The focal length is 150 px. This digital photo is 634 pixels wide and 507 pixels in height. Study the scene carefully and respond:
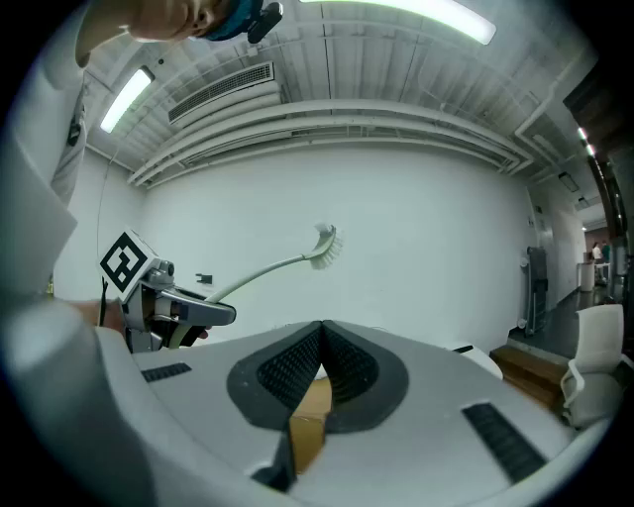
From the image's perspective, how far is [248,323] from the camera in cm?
127.2

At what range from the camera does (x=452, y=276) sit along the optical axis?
1144 millimetres

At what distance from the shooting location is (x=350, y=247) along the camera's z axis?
4.262 feet

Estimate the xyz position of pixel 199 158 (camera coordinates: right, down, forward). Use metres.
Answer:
(-1.721, -1.303, 1.591)

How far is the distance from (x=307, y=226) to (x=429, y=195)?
1.28 metres

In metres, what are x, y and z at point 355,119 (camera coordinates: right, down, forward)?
(0.329, -1.229, 1.120)

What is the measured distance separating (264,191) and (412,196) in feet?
5.00

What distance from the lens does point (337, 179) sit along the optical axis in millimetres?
1412

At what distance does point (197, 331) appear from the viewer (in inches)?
6.18

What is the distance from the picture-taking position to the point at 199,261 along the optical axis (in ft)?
4.78

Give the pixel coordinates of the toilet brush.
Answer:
(265,268)

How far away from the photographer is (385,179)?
1355 mm

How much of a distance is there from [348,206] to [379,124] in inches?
34.51

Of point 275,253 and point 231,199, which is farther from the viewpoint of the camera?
point 231,199

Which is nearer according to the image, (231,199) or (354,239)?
(354,239)

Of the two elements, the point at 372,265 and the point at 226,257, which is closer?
the point at 372,265

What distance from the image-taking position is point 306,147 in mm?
1509

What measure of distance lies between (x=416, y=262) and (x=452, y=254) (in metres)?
0.42
